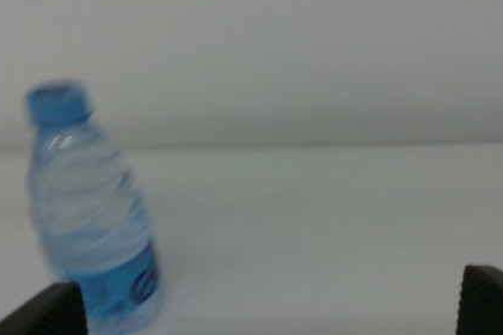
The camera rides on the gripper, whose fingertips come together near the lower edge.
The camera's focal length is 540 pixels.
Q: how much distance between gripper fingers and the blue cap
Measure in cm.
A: 22.6 cm
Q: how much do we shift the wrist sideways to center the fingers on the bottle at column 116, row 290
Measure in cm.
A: 8.7 cm to the left
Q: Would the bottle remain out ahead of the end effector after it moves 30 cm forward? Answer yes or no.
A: No
